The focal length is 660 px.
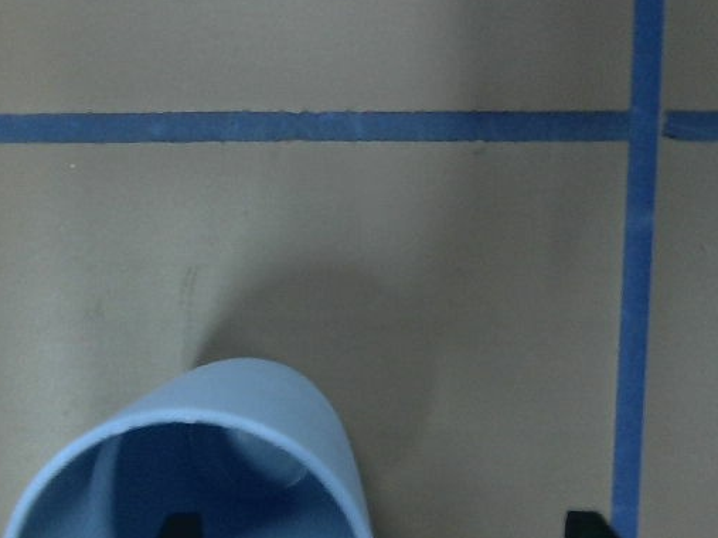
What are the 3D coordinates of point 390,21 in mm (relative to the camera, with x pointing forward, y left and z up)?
(220, -10, 82)

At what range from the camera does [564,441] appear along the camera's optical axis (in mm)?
234

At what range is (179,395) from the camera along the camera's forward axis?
179 millimetres

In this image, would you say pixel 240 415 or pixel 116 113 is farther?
pixel 116 113

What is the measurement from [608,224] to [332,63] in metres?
0.109

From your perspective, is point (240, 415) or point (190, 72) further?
point (190, 72)

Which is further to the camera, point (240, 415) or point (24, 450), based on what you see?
point (24, 450)

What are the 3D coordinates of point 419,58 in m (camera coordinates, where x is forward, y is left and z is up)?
(0.221, -0.020, 0.070)

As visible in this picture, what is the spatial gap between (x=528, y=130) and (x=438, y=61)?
3.8 centimetres

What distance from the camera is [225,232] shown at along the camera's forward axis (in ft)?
0.739

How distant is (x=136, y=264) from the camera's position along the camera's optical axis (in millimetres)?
226

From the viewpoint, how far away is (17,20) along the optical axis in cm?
21.7

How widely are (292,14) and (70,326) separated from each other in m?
0.132

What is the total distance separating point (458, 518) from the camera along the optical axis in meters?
0.237

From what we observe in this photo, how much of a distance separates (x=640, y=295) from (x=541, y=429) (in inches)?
2.29

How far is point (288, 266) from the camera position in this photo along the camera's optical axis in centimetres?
22.7

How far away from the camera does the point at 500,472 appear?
9.26 inches

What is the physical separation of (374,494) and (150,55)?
171mm

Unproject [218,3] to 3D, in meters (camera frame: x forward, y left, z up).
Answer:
(0.218, 0.046, 0.088)

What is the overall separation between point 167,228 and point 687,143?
17.9 centimetres

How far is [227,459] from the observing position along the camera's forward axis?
0.229 meters
